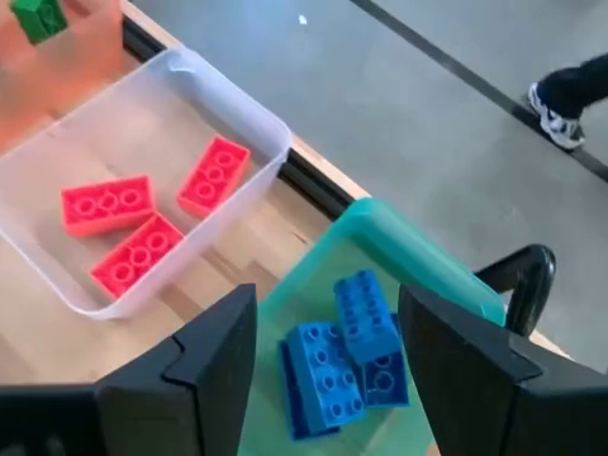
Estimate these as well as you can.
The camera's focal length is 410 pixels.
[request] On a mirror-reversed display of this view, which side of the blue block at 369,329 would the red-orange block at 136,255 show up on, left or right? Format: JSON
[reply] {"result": "right"}
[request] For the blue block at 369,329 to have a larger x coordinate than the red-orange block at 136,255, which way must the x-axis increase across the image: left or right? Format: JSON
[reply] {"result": "right"}
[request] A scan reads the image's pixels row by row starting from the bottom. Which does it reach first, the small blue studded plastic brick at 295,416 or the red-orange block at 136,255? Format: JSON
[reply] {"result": "the small blue studded plastic brick"}
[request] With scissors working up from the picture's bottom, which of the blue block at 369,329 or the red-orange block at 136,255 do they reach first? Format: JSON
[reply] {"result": "the blue block"}
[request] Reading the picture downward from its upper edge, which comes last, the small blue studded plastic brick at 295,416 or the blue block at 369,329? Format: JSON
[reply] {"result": "the small blue studded plastic brick"}
